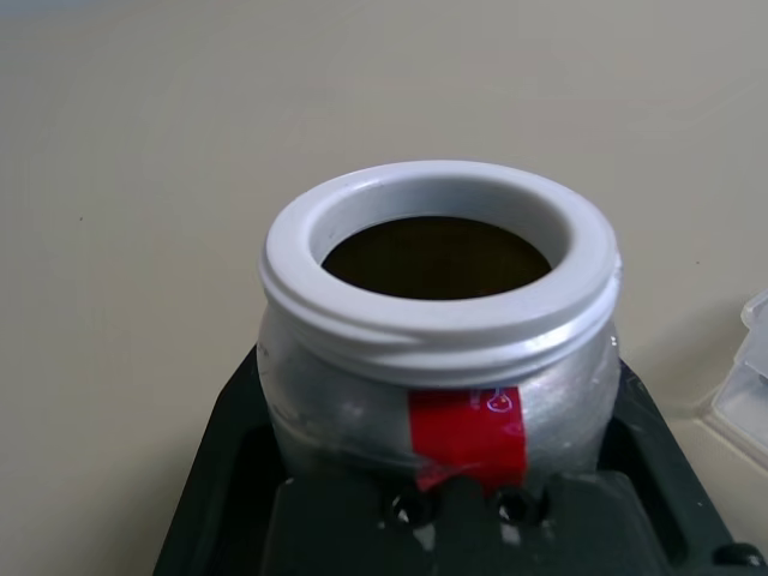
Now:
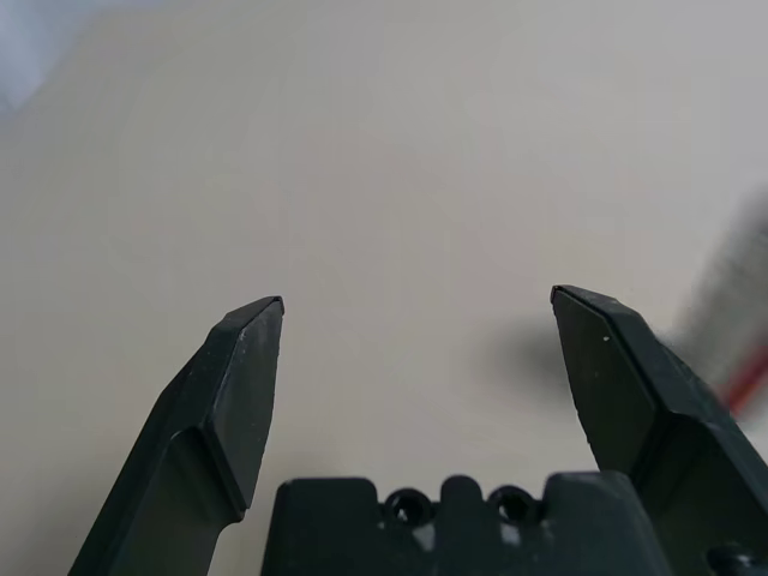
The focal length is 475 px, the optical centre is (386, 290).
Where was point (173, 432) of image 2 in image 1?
on the gripper
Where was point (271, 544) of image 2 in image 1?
on the gripper
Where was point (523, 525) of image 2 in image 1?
on the gripper
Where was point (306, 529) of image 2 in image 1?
on the gripper
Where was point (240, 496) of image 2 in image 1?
on the gripper
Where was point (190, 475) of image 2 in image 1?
on the gripper
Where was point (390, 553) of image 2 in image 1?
on the gripper
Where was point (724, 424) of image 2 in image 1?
on the gripper
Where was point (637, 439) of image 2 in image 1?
on the gripper
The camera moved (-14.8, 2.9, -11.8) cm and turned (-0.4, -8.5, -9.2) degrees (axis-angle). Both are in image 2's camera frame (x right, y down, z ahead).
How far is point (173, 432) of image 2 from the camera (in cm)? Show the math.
In image 1: it moves with the camera, so can't triangulate
Estimated depth: about 7.4 cm
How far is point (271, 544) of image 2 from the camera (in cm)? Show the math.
In image 1: it moves with the camera, so can't triangulate
Estimated depth: about 5.8 cm
